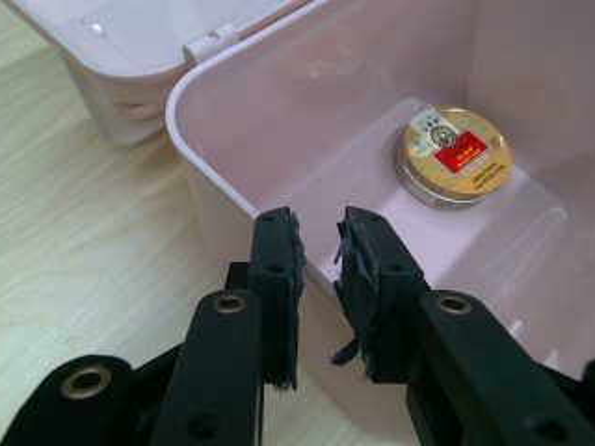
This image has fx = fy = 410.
### If the robot picked up the round gold tin at <456, 158>, would it need to carry it left or right to reach the box at <290, 110>?
left

### Is the width of the round gold tin at <456, 158> shorter than 3 cm? Write 1 for yes and 0 for no.
0

